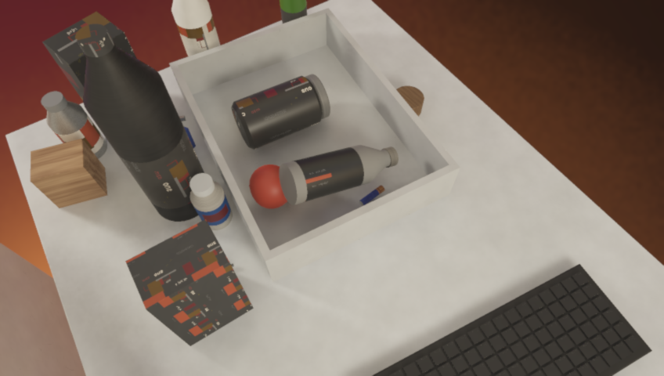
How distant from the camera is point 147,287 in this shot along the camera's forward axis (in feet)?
1.511

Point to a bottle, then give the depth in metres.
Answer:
(333, 171), 0.615 metres

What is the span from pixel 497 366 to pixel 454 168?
26.3 cm

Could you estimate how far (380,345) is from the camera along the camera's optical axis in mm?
585

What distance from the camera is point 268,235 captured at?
2.183 ft

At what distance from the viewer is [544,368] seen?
552mm

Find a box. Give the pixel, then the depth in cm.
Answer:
[189, 283], 46.2 cm

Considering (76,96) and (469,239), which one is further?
(76,96)

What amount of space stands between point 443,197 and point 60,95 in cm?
58.7

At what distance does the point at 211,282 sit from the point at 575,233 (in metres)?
0.521

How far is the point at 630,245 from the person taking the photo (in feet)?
2.149

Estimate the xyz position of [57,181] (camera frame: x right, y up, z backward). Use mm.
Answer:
(-392, 10, -646)

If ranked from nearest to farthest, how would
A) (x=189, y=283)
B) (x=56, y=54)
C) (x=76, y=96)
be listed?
(x=189, y=283) → (x=56, y=54) → (x=76, y=96)

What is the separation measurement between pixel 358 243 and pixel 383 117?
240 millimetres

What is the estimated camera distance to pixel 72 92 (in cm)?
174.2

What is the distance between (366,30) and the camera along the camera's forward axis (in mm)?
905

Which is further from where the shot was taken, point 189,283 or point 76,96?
point 76,96

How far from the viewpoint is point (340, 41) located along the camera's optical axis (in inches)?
32.01

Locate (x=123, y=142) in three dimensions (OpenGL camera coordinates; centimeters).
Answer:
(-23.8, 5.2, -51.6)
